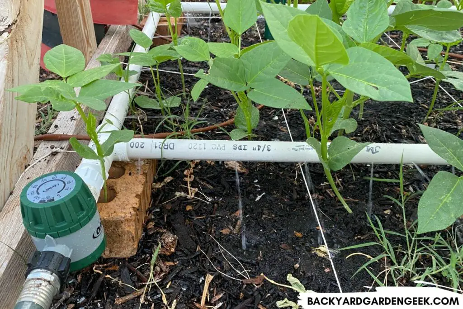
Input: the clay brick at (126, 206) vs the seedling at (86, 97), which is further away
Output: The clay brick.
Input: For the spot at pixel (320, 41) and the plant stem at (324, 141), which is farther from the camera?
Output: The plant stem at (324, 141).
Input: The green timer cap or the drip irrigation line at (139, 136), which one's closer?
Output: The green timer cap.
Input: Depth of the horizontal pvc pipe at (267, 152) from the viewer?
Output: 76.9 centimeters.
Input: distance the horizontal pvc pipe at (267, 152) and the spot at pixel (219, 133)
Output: 14.0 centimeters.
